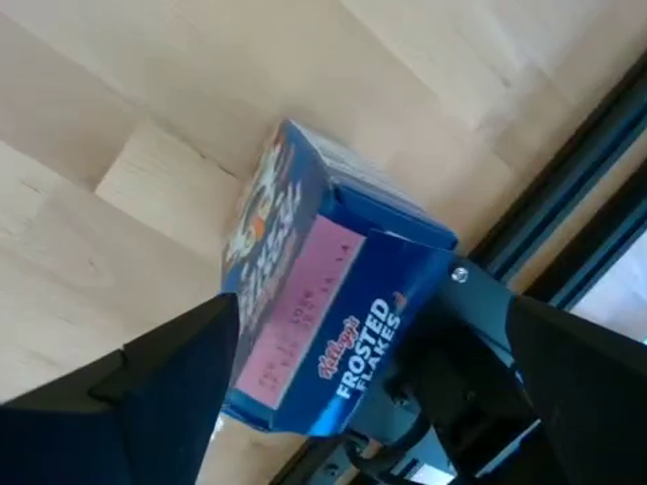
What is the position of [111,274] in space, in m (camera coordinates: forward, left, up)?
(0.228, 0.109, -0.016)

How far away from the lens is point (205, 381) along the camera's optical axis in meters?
0.086

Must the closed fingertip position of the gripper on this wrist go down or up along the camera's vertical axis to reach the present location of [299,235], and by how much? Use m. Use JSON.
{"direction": "up", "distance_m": 0.020}

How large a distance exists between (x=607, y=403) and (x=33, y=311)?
9.86 inches

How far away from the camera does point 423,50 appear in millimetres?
215

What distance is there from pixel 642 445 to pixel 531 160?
215mm

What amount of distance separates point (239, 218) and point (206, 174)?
0.032 m

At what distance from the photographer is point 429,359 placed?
0.233 meters

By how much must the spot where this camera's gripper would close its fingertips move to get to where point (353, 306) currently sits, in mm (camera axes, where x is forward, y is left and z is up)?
(6, 6, 1)

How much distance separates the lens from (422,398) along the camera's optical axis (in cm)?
22.5

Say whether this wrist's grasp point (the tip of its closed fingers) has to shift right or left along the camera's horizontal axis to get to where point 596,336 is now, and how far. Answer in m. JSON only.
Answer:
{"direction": "right", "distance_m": 0.036}

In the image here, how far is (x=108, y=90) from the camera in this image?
7.70 inches

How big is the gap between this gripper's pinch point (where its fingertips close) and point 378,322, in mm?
10

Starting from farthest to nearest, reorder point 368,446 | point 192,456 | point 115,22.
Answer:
point 368,446 > point 115,22 > point 192,456

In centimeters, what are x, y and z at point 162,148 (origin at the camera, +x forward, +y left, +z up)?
(20.9, 7.6, 4.4)

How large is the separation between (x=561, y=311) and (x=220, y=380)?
0.074m

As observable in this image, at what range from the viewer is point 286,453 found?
300 millimetres

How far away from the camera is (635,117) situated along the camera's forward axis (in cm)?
23.0

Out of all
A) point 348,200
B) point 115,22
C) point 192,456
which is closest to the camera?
point 192,456

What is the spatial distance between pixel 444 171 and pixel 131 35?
16.7 cm

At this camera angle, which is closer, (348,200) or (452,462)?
(348,200)

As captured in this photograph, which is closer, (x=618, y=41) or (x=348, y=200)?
(x=348, y=200)

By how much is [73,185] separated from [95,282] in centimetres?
5.1

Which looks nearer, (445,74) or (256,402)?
(256,402)

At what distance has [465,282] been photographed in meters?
0.241

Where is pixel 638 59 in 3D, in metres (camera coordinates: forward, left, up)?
(0.239, -0.177, 0.103)

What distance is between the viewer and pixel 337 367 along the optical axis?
120 mm
